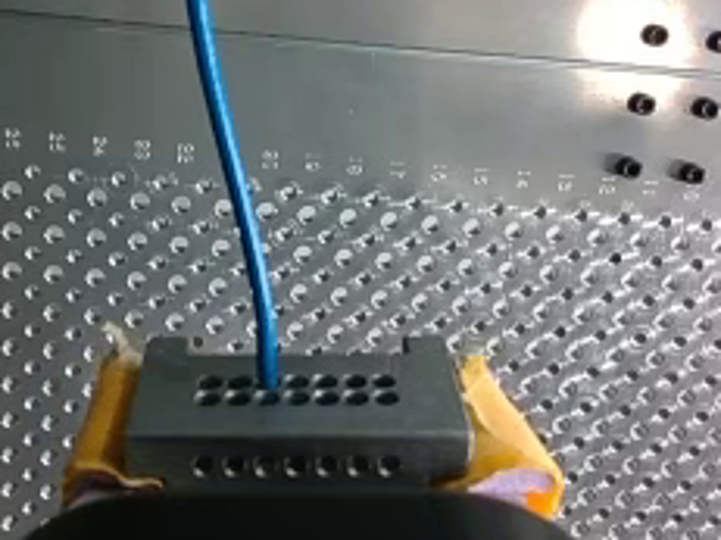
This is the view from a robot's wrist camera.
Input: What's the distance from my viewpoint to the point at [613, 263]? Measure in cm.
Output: 46.8
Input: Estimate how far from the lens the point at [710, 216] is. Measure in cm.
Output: 46.4
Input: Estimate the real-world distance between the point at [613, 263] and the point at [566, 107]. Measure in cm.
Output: 8.1
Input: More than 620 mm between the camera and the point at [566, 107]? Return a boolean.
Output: False
